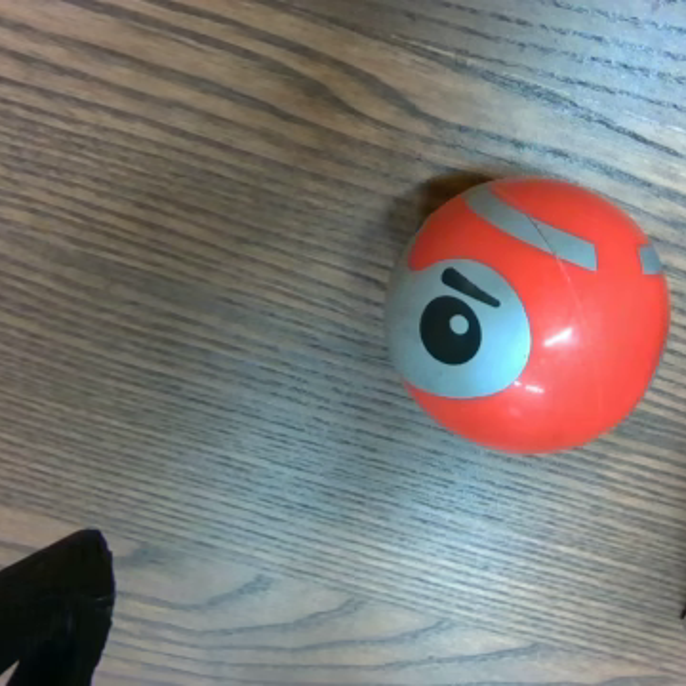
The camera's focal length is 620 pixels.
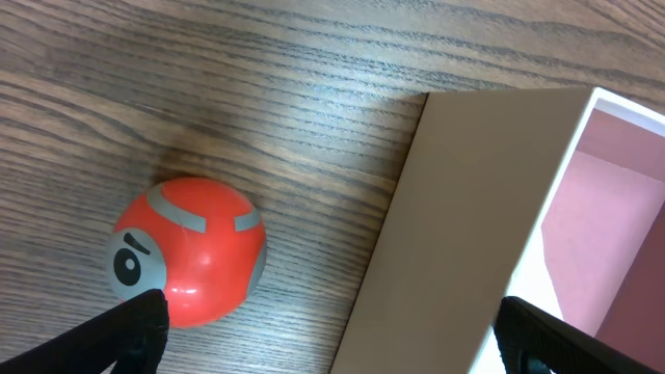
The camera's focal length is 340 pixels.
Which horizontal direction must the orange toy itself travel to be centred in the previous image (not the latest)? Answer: left
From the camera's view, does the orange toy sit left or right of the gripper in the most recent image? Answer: left
